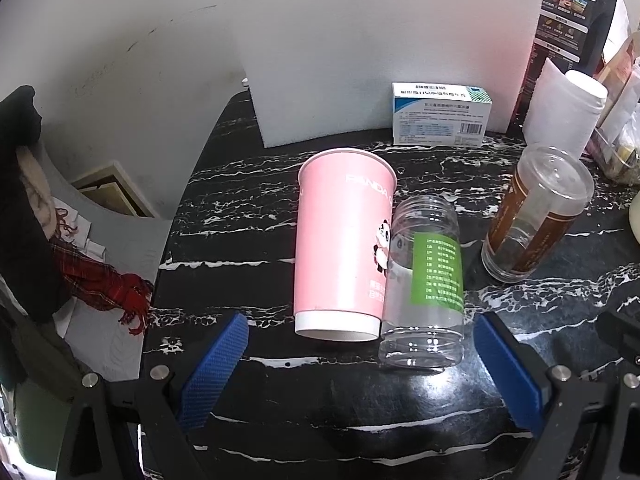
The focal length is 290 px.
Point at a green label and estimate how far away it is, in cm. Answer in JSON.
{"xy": [437, 270], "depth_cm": 18.8}
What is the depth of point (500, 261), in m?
0.223
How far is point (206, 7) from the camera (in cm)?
34.7
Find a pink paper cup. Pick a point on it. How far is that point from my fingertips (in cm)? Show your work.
Where the fingertips would meet: at (361, 301), depth ≈ 13.1 cm
Pink paper cup: at (345, 207), depth ≈ 20.5 cm
Forward = object depth − fingertip depth = 20.5 − 13.1 = 7.4 cm
Right of the fingertips ≈ -1.2 cm
Down from the fingertips ≈ -4.9 cm
Total distance = √(forward² + right² + down²) = √(7.4² + (-1.2)² + (-4.9)²) = 9.0 cm
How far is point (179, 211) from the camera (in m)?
0.316
